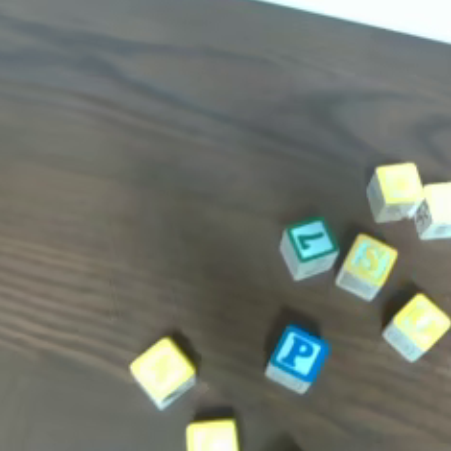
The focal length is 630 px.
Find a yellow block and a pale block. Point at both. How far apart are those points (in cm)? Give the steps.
Yellow block: at (213, 450), depth ~ 37.7 cm
Pale block: at (444, 213), depth ~ 44.3 cm
Gap in the image plane ~ 22.1 cm
Depth gap = 44.3 - 37.7 = 6.6 cm
Straight-line distance = sqrt(gap in the image plane**2 + depth gap**2) = sqrt(22.1**2 + 6.6**2) = 23.1 cm
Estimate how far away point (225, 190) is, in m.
0.476
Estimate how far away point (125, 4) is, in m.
0.537
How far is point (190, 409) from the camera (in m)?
0.415
